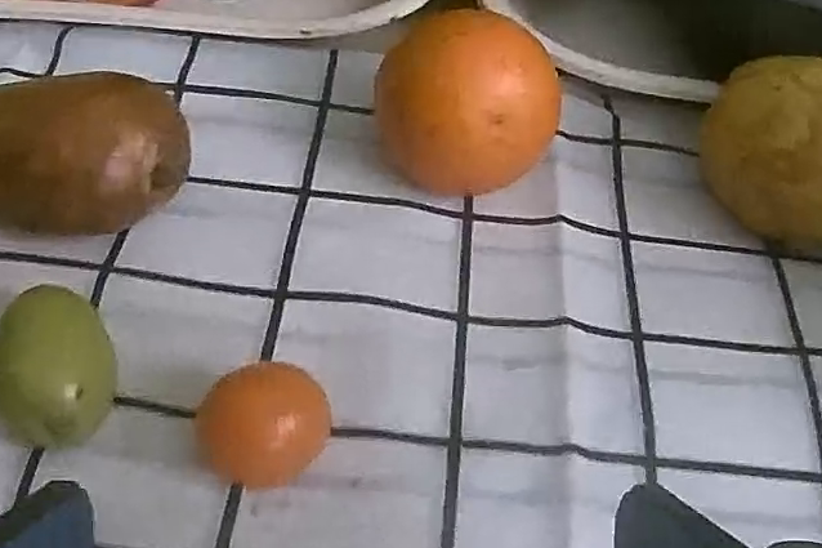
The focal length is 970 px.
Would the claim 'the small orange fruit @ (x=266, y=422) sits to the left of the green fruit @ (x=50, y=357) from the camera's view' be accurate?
no
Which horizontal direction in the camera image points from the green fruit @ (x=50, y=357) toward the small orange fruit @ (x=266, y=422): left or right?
right
